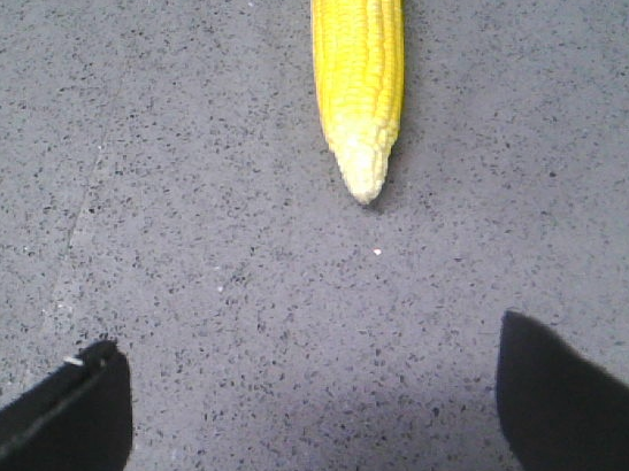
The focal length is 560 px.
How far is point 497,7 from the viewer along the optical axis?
0.355 metres

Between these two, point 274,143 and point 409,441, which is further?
point 274,143

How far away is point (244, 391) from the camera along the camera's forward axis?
0.241 m

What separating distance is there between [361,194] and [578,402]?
182 millimetres

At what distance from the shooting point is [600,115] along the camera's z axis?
315 millimetres

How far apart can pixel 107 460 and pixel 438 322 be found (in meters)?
0.179

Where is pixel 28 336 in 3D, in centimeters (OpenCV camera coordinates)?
(-12.6, 4.4, 25.1)

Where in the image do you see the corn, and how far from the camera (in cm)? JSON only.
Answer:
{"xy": [359, 53], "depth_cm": 27.7}

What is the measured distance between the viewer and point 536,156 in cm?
30.1

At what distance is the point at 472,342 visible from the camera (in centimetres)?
25.3

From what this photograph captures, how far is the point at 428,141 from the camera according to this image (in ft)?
1.000

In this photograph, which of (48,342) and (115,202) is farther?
(115,202)

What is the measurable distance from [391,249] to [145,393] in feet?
0.420

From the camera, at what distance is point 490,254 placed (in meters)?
0.273

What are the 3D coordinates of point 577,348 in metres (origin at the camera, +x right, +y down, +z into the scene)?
(0.115, 0.049, 0.253)

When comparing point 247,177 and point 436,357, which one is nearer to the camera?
point 436,357

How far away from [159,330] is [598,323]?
7.72 inches

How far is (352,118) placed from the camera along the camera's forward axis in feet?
0.871
